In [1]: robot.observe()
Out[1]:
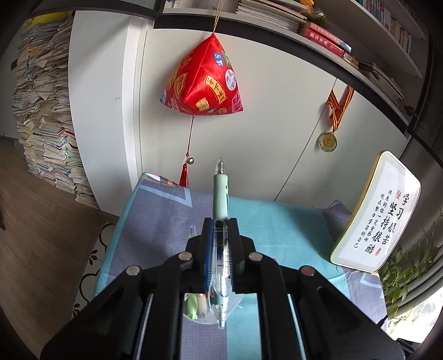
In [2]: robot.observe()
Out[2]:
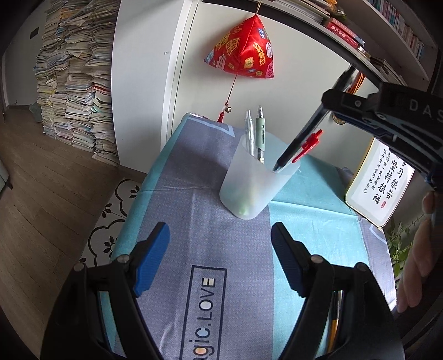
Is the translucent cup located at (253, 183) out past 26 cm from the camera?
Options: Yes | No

No

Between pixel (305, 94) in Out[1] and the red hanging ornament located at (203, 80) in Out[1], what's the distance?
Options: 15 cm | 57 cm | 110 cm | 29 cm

29 cm

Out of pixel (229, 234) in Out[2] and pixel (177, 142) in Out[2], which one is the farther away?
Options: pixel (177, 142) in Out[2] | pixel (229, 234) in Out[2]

pixel (177, 142) in Out[2]

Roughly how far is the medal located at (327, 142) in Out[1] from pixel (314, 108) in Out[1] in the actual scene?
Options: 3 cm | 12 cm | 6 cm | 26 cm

12 cm

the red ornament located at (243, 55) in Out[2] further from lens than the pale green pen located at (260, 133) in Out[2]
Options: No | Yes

Yes

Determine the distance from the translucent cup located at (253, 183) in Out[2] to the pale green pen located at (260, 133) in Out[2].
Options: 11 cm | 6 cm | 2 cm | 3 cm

6 cm

